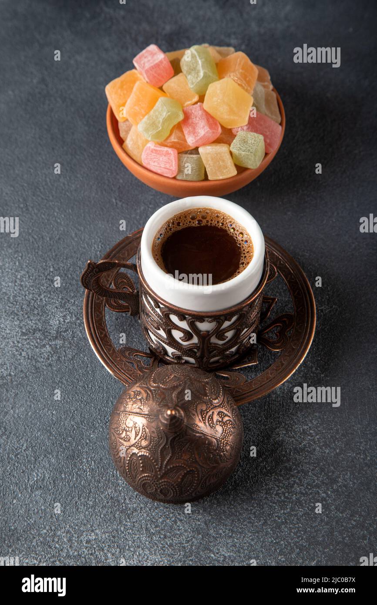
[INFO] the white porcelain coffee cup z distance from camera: 41cm.
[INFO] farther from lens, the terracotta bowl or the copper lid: The terracotta bowl.
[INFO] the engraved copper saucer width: 12cm.
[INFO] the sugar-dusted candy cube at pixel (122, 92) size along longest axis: 3cm.
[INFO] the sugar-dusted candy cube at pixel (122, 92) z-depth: 52cm.
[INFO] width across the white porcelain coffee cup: 6cm.
